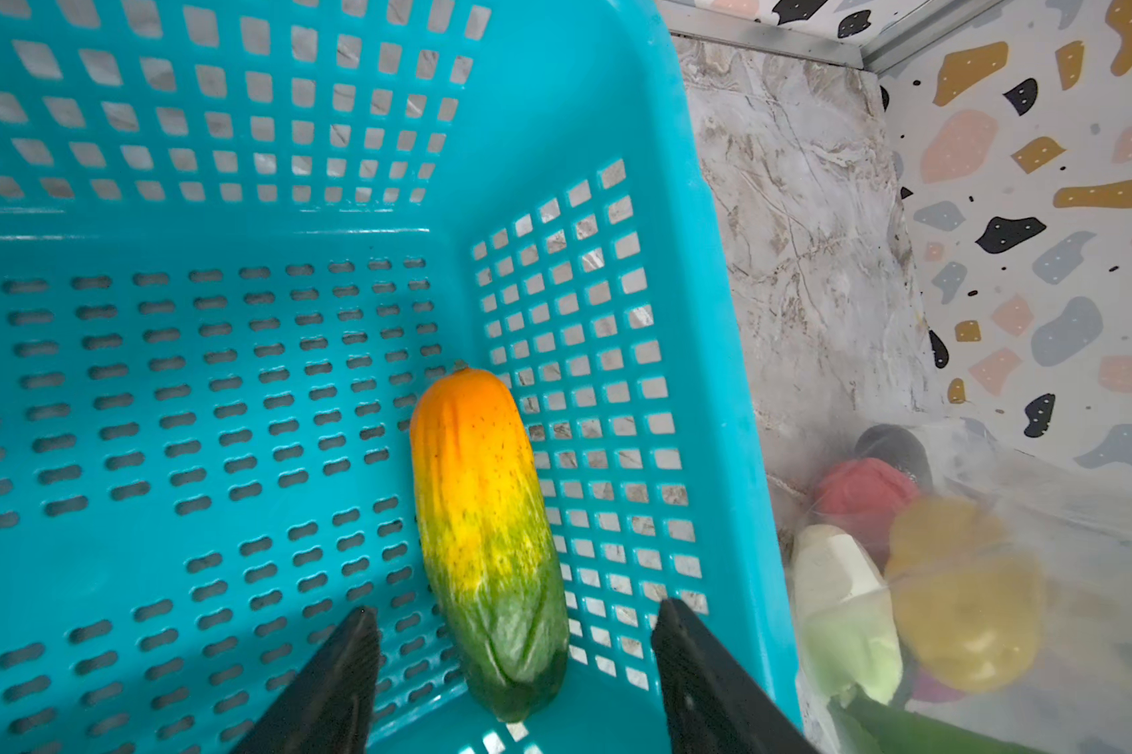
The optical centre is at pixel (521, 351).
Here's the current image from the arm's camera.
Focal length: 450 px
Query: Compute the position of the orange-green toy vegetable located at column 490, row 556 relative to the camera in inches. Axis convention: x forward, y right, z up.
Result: (5.9, -0.3, -2.2)
